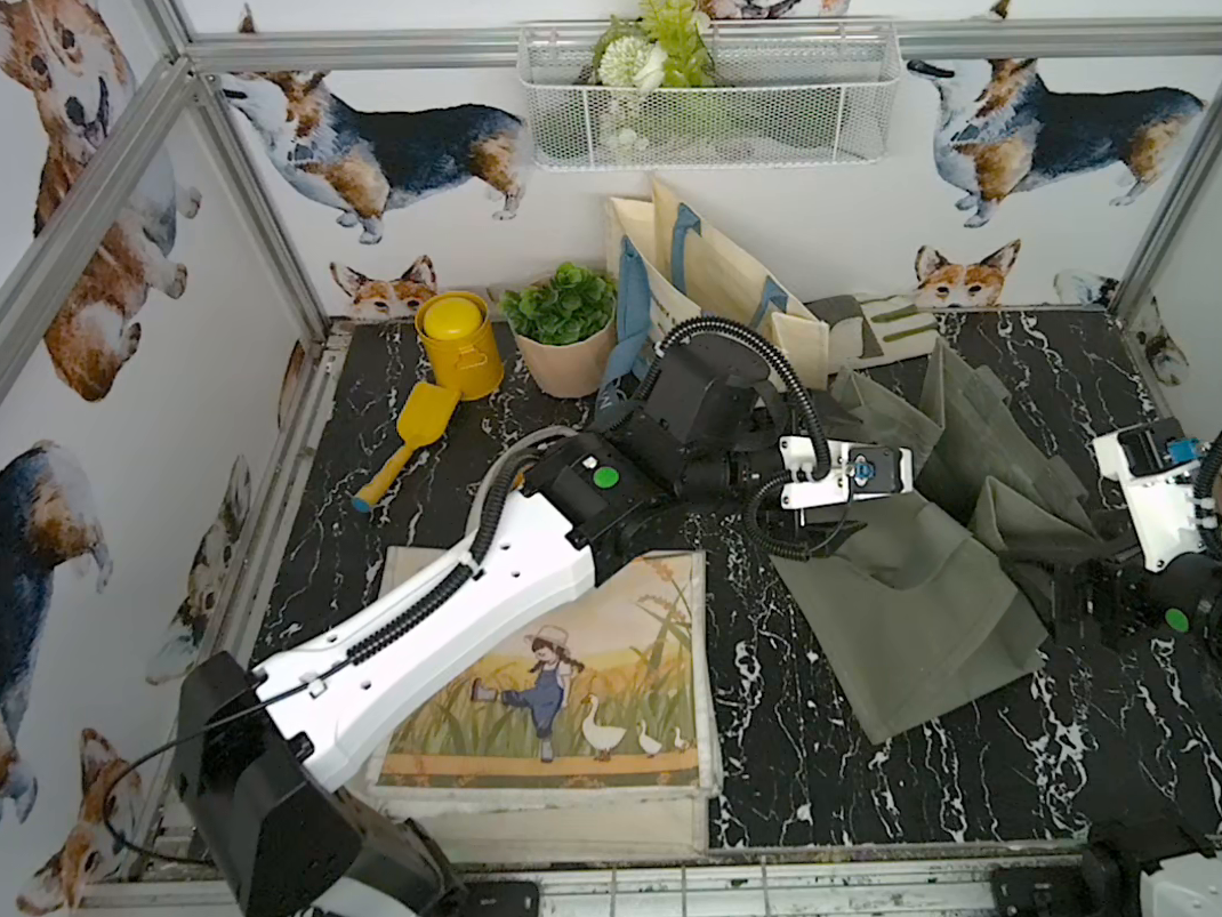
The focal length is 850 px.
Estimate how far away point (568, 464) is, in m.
0.523
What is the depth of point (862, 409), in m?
0.761
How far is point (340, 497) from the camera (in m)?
1.050
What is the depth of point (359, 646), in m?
0.434
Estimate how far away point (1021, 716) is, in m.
0.873
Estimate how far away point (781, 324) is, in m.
0.918
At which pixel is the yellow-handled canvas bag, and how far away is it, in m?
(613, 699), 0.850 m
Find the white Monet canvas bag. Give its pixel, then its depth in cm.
(672, 818), 79.8 cm
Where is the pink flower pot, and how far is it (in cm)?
(552, 367), 107.7 cm
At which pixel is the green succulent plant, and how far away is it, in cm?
(573, 304), 105.0 cm
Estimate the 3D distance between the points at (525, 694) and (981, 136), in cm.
84.7
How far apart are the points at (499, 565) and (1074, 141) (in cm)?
93.4
